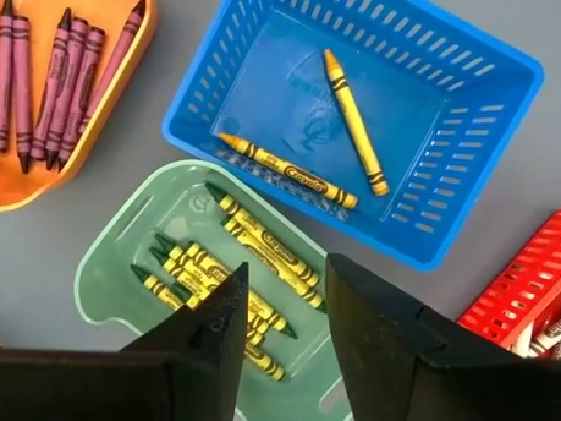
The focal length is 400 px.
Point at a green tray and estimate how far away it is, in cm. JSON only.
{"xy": [170, 207], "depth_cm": 24.1}
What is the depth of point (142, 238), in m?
0.241
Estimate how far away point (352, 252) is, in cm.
25.2
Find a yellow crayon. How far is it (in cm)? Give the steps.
Location: (341, 89)
Edges: (326, 51), (383, 195)
Size in pixels = √((383 − 326)² + (195 − 51)²) = 155 px
Physical size ≈ 9.2 cm
Depth = focal length × physical size / size in pixels = 400 × 9.2 / 155 = 23.7 cm
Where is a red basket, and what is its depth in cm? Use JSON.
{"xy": [523, 299], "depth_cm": 20.9}
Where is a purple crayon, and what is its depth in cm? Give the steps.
Location: (56, 70)
Edges: (37, 159), (69, 9)
Size in pixels = √((69 − 37)² + (159 − 9)²) = 153 px
Physical size ≈ 9.0 cm
Depth = focal length × physical size / size in pixels = 400 × 9.0 / 153 = 23.5 cm
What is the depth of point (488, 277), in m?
0.253
